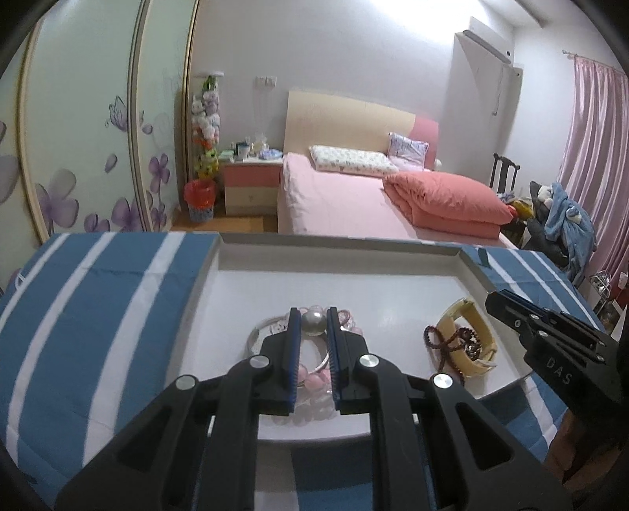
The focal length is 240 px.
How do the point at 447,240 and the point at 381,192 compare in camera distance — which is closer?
the point at 447,240

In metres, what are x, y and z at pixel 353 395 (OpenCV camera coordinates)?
(0.012, 0.044, 0.067)

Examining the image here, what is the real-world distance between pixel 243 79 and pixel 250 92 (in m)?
0.140

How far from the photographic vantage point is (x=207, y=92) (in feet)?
4.554

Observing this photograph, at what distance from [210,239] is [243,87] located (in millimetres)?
1926

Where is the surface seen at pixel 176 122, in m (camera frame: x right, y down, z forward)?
(-1.098, -1.067, 1.476)

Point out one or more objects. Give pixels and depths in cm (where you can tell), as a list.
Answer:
- nightstand (252,185): 175.9 cm
- red bin (201,199): 163.1 cm
- white shallow tray (354,283): 26.5 cm
- grey pearl (313,323): 12.6 cm
- pink bed (346,204): 121.9 cm
- silver bangle (255,334)

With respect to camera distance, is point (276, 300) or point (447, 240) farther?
point (447, 240)

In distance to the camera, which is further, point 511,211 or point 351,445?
point 511,211

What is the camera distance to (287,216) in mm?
1263

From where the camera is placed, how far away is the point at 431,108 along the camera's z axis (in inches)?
72.91

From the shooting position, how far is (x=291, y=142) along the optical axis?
6.120ft

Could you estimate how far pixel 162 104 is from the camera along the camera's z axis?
115.2 cm

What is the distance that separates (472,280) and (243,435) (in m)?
0.324

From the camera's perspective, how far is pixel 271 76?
1.562 meters

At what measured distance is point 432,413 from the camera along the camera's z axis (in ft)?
0.183

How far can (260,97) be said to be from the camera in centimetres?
165.4

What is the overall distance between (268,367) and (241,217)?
6.284 feet
